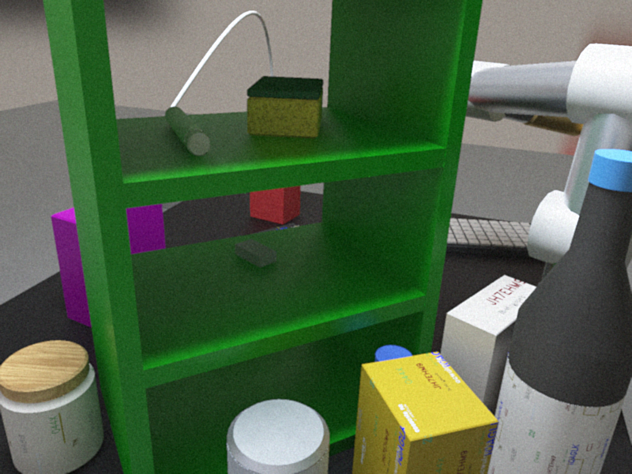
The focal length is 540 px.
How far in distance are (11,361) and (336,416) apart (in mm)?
287

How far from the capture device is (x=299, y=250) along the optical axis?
543mm

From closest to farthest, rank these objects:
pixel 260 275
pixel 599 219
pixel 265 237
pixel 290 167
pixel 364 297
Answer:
1. pixel 599 219
2. pixel 290 167
3. pixel 364 297
4. pixel 260 275
5. pixel 265 237

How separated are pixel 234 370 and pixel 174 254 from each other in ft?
0.47

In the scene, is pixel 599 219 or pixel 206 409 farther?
pixel 206 409

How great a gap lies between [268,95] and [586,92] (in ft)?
0.82

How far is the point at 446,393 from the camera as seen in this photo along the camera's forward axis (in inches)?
14.02

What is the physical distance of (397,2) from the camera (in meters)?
0.44

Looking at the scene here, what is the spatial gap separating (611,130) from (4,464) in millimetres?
573

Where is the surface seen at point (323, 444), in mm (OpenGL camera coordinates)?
(5, -131, -339)

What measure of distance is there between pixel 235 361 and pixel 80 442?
170 mm

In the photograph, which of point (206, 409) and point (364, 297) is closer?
point (364, 297)

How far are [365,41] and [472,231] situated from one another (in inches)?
21.40

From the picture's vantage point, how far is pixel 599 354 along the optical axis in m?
0.32

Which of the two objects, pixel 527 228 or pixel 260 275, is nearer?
pixel 260 275

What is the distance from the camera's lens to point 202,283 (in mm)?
474

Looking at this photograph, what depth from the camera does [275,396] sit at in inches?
21.06

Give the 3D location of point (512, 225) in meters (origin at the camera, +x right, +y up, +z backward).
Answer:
(0.360, 0.021, -0.988)

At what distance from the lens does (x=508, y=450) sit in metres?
0.38

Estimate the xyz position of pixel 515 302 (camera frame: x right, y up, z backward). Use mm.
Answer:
(155, -51, -419)

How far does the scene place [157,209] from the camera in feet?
2.31

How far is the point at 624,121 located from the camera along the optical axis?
414mm

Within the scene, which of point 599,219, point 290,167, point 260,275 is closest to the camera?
point 599,219
